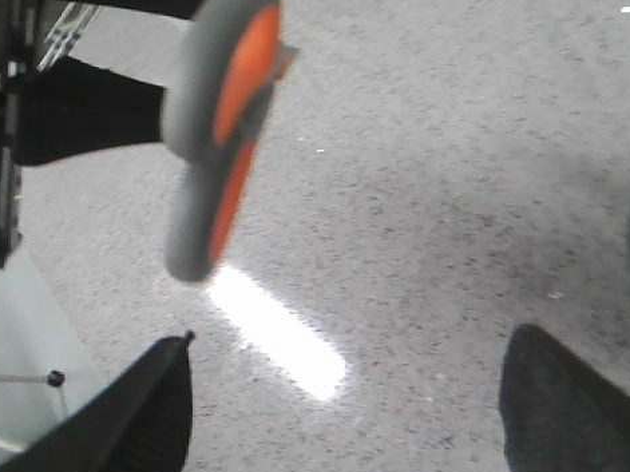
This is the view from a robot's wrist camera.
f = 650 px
Say the depth of point (545,234).
[A] 17 centimeters
[B] 8 centimeters
[C] 35 centimeters
C
Distance of point (234,28) from the lens?
[A] 7 centimeters
[B] 14 centimeters
B
distance camera point (587,209)
[A] 16 centimeters
[B] 34 centimeters
[C] 24 centimeters
[D] 11 centimeters
B
